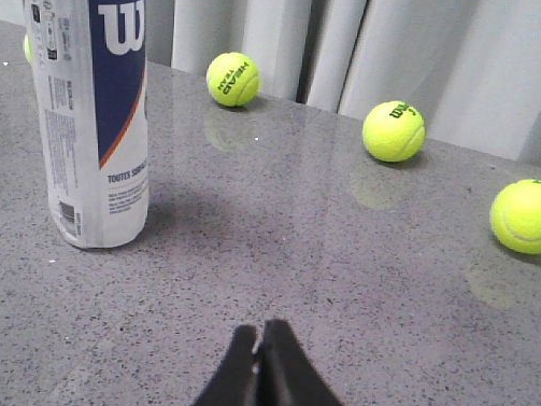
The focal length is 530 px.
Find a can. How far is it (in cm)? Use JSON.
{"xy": [84, 17], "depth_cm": 30.3}
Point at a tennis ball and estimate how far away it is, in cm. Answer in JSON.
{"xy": [534, 213], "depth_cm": 44.4}
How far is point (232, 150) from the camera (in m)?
0.579
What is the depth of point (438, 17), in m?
0.627
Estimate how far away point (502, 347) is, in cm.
38.0
